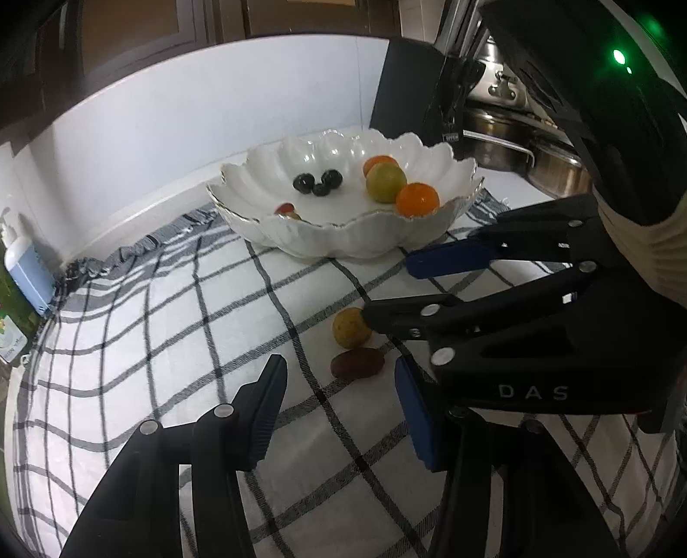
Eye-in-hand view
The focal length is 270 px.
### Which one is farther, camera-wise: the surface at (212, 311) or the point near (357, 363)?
surface at (212, 311)

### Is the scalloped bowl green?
No, it's white.

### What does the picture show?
Black grippers reach over a checkered cloth with small fruit-like items on it, and a white scalloped bowl holding more sits behind.

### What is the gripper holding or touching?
The gripper at the bottom holds nothing; the other one seems to touch a small yellowish round item.

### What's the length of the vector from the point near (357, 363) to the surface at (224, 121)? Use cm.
38

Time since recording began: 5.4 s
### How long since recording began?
It has been 5.4 seconds since recording began.

